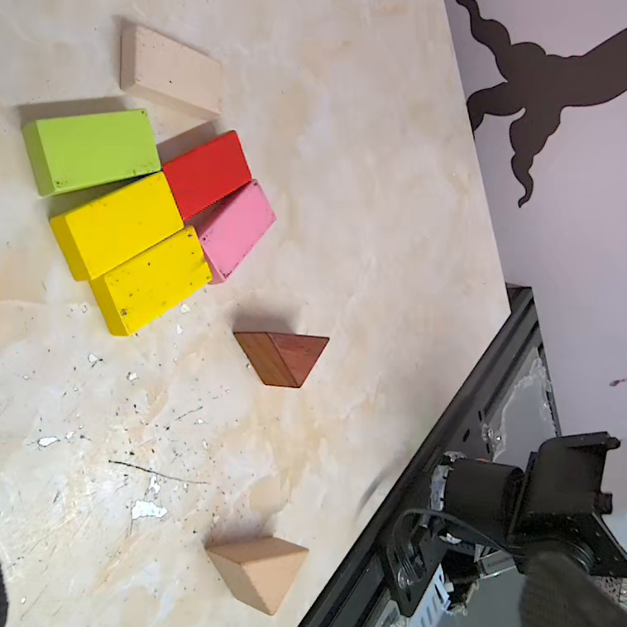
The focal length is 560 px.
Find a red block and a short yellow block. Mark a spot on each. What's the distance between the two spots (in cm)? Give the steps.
Red block: pixel (209, 172), depth ≈ 30.5 cm
Short yellow block: pixel (160, 275), depth ≈ 27.6 cm
Gap in the image plane ≈ 5.8 cm
Depth gap = 30.5 - 27.6 = 2.9 cm
Straight-line distance = √(gap in the image plane² + depth gap²) = √(5.8² + 2.9²) = 6.5 cm
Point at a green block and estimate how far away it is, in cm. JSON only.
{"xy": [98, 148], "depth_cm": 25.6}
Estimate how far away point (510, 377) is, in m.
0.623
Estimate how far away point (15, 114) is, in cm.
24.2
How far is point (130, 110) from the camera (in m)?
0.269
